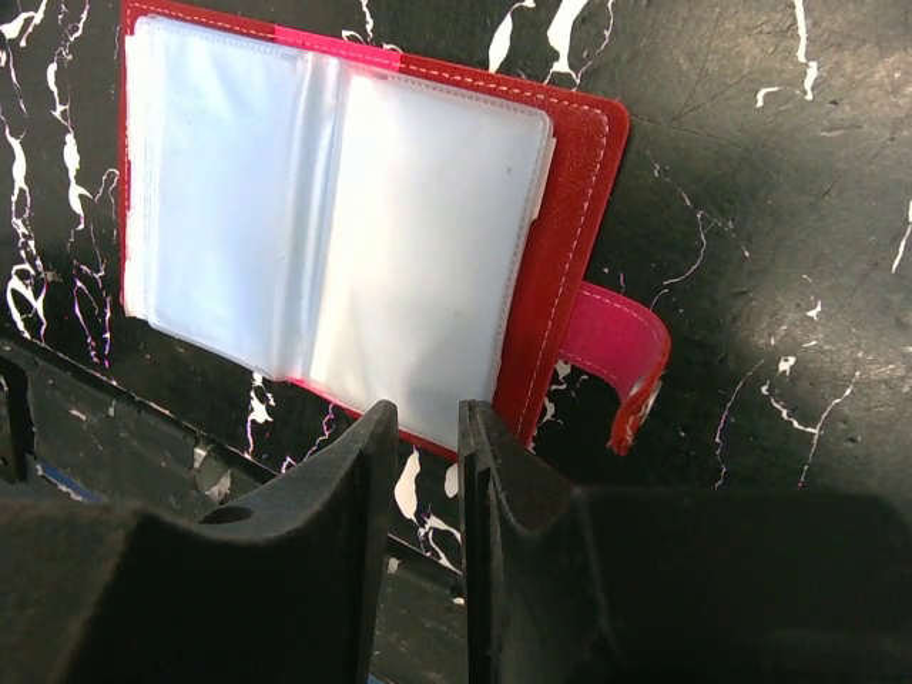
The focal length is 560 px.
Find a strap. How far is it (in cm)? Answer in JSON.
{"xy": [616, 341], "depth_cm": 13.8}
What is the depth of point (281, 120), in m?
0.149
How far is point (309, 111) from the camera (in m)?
0.146
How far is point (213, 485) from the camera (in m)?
0.229
